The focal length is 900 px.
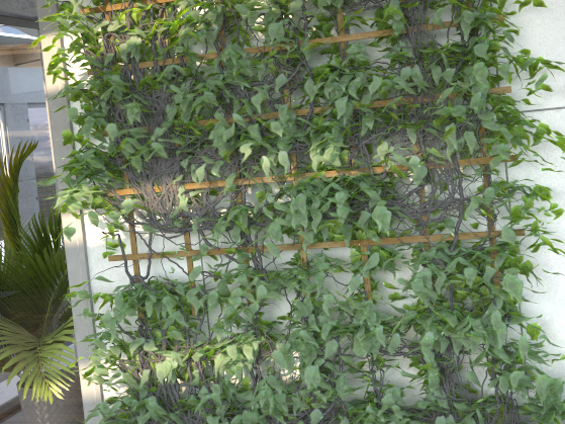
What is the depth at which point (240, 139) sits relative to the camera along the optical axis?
9.79 feet

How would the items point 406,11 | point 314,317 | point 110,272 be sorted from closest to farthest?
point 406,11, point 314,317, point 110,272

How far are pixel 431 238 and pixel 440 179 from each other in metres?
0.19

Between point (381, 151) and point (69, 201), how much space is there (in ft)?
3.56

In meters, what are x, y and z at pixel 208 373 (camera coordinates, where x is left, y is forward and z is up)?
(0.26, 3.22, -0.57)

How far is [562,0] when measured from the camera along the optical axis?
108 inches

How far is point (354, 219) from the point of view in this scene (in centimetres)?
295

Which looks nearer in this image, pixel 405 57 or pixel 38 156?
pixel 405 57

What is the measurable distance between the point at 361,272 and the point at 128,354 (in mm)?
851

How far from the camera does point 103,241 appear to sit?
10.6 ft

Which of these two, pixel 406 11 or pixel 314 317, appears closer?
pixel 406 11

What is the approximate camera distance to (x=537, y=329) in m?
2.76

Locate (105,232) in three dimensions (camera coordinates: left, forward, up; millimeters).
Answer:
(613, 3099, -70)

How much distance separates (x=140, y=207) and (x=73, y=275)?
0.49m

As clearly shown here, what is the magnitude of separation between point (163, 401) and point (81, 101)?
108cm

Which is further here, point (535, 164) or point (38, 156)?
point (38, 156)

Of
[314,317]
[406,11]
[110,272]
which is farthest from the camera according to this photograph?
[110,272]

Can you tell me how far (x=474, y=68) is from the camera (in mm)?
2605

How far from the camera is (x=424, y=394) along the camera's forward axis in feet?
9.41

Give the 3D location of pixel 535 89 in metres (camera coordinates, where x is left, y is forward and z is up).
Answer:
(-0.72, 2.57, 0.35)

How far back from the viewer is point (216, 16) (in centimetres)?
284

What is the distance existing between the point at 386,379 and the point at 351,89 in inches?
38.9

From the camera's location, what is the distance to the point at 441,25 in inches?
106
